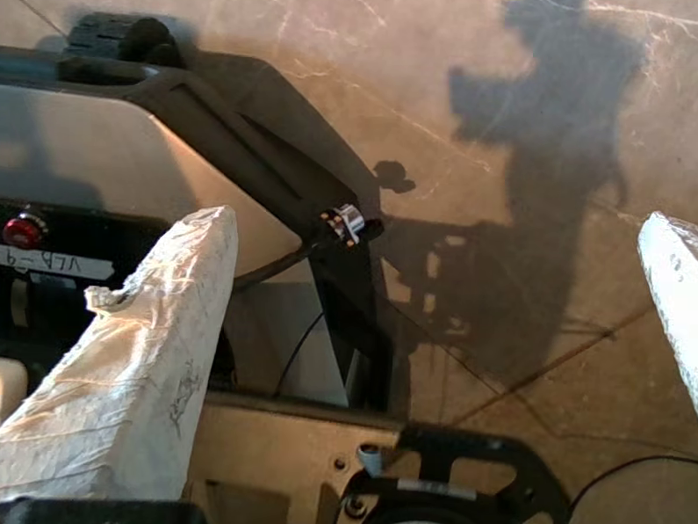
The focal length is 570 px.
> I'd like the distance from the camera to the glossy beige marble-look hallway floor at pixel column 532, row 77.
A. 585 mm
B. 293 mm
A
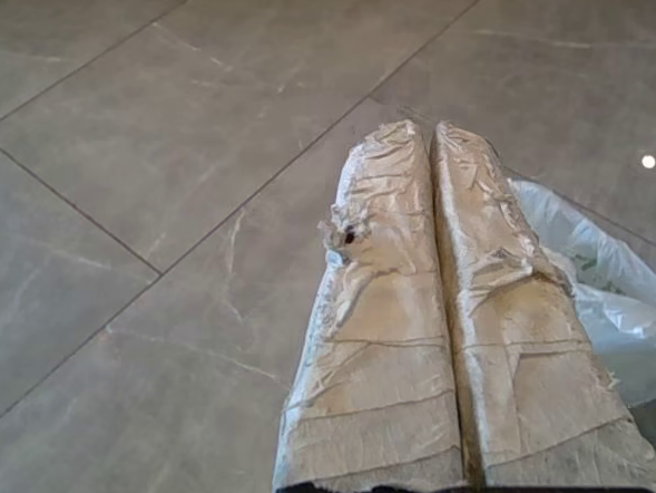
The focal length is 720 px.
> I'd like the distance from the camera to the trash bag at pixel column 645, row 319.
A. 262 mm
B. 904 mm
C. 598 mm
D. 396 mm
C
